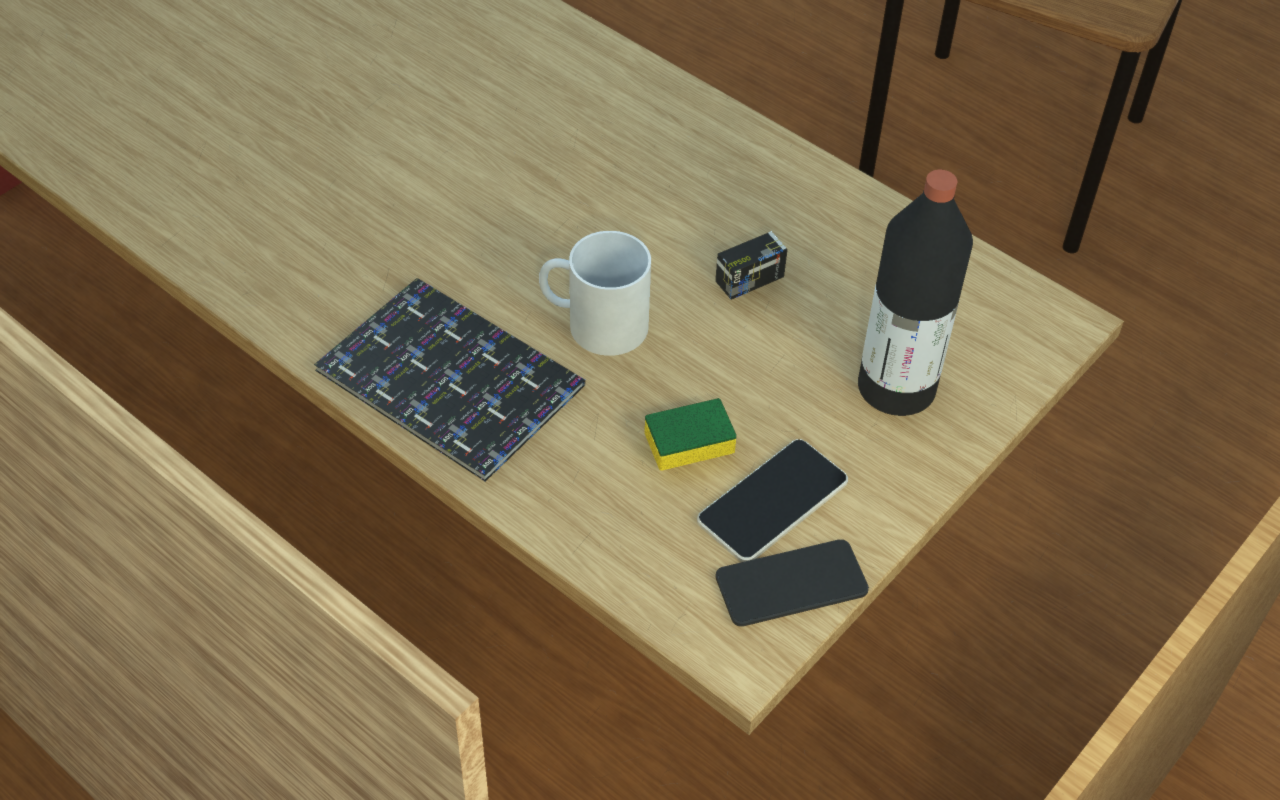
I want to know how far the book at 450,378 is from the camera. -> Somewhere near 6.1 ft.
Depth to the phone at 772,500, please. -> Roughly 5.8 ft.
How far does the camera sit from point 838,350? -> The depth is 6.3 ft.
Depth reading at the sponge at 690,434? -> 5.9 ft, roughly.
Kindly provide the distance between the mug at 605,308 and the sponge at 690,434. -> Roughly 0.6 ft.
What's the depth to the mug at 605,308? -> The camera is 6.1 ft from the mug at 605,308.
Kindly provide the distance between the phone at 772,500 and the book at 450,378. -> Best guess: 1.3 ft.
